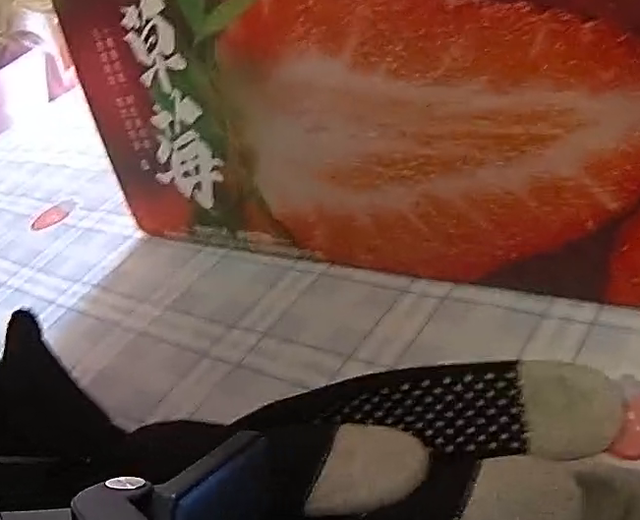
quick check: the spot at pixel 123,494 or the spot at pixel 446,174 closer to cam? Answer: The spot at pixel 123,494.
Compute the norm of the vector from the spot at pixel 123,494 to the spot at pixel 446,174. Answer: 149 millimeters.
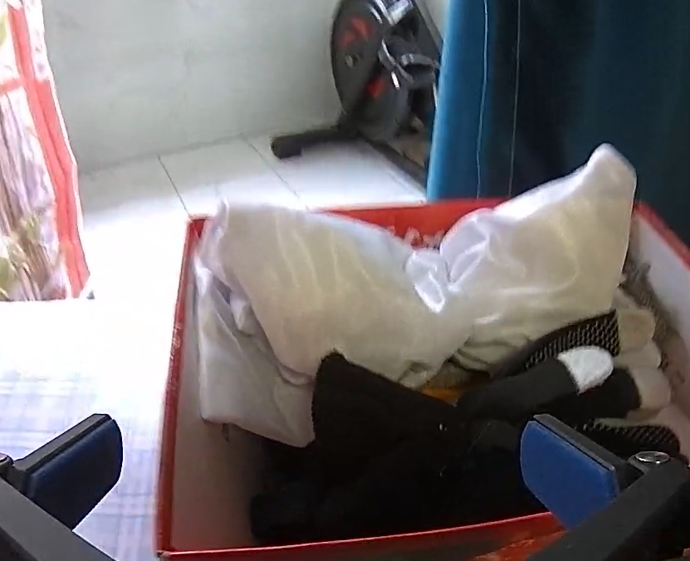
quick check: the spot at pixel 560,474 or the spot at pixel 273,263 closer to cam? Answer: The spot at pixel 560,474.
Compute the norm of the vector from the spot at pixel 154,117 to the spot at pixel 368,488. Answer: 1884 millimeters.
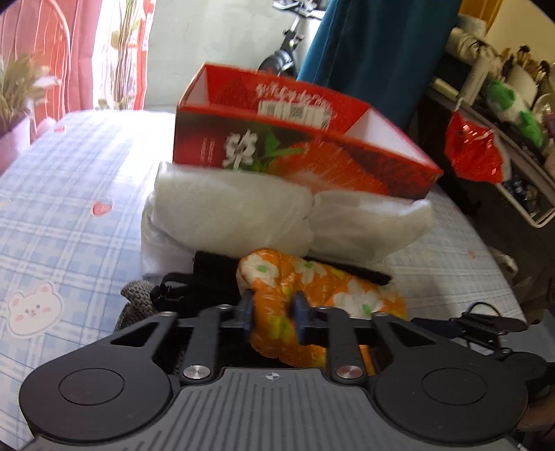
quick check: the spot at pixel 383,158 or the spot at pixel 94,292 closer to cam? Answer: The spot at pixel 94,292.
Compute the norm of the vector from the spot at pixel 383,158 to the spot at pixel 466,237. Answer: 375 millimeters.
